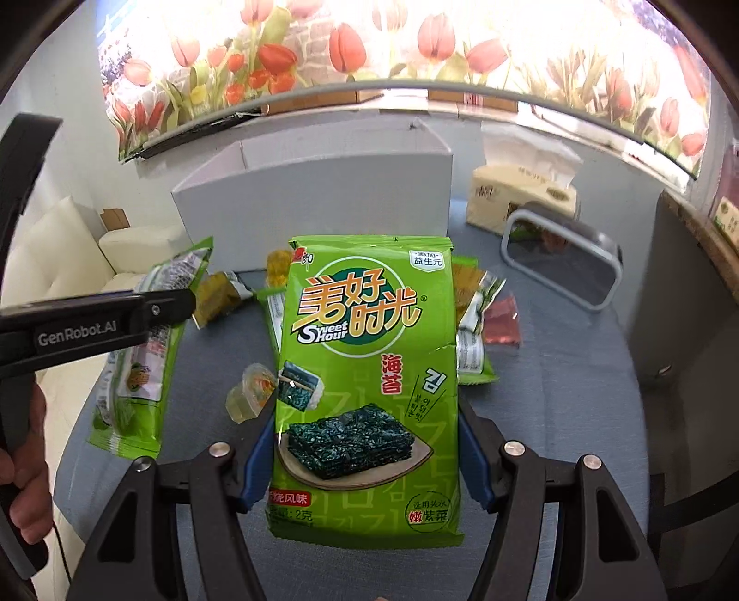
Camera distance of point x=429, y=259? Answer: roughly 11.3 cm
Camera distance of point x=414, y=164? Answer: roughly 22.5 cm
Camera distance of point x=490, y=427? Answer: roughly 8.2 cm
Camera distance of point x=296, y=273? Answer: roughly 11.0 cm
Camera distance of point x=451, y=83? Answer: roughly 30.6 cm
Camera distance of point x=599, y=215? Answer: roughly 39.3 cm
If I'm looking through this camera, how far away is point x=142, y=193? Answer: roughly 65.4 cm
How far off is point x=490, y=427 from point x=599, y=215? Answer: roughly 58.0 cm
